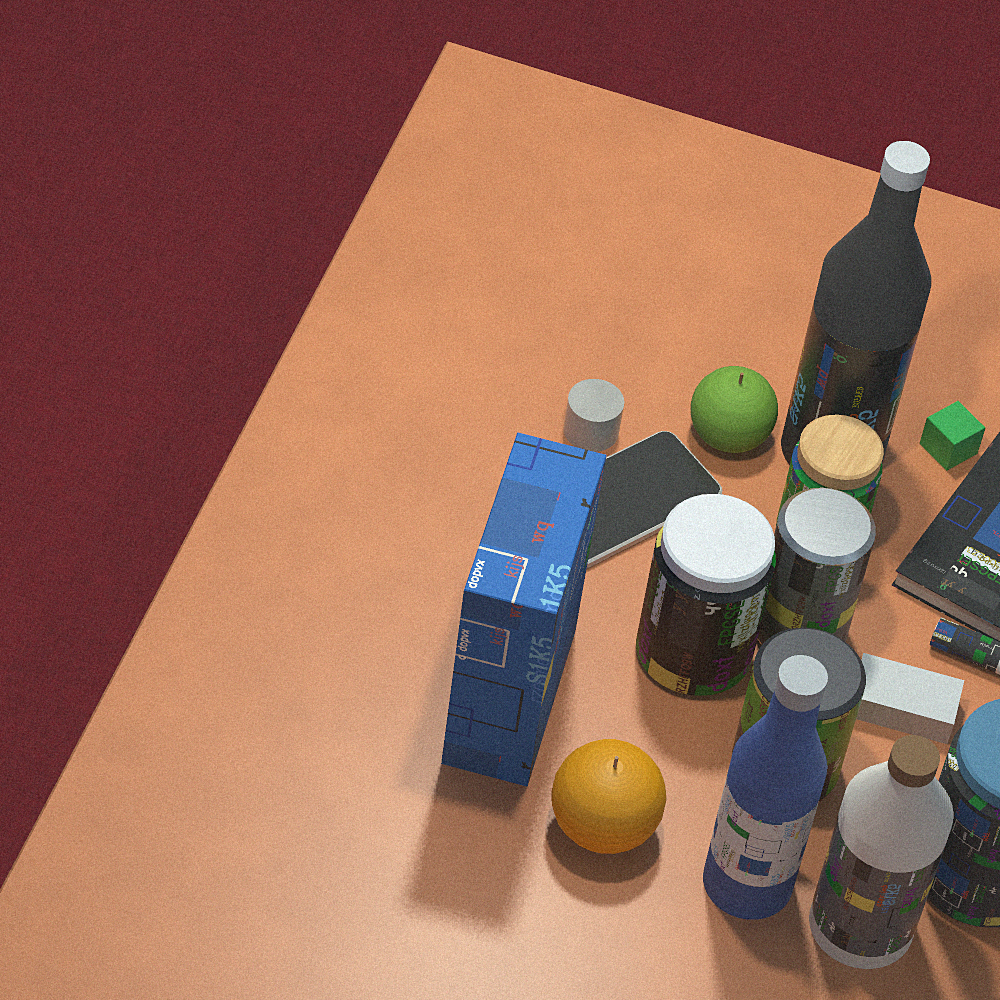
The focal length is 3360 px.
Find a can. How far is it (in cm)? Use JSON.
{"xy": [818, 562], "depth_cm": 222.9}
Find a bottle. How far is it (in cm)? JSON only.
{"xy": [882, 857], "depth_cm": 207.4}
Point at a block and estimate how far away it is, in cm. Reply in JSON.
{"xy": [909, 699], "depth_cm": 228.3}
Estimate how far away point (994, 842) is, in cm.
211.9
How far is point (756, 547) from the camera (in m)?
2.22
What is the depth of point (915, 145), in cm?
222.4
